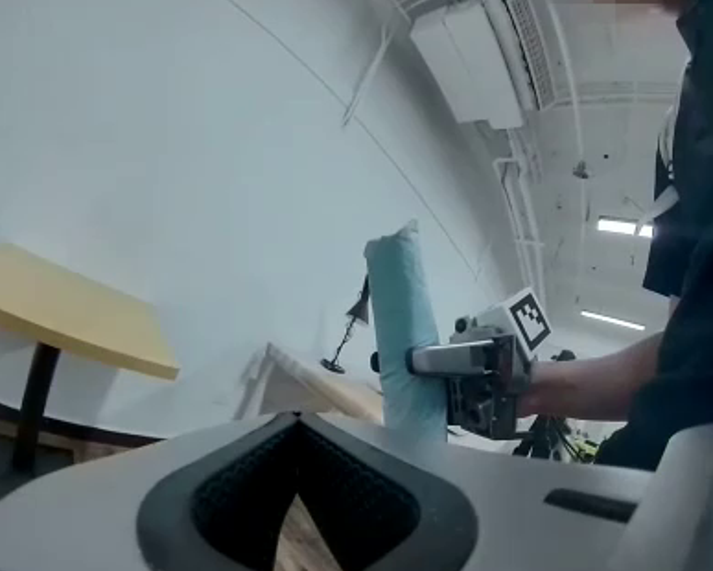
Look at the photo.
> depth check: the surface at <83, 431> vs the table, which is farther
Answer in a sentence.
In terms of distance to the camera, between the surface at <83, 431> and the table the larger belongs to the surface at <83, 431>.
> closer one? the surface at <317, 17> / the surface at <452, 48>
Answer in a sentence.
Checking the surface at <317, 17> against the surface at <452, 48>, the one with less depth is the surface at <317, 17>.
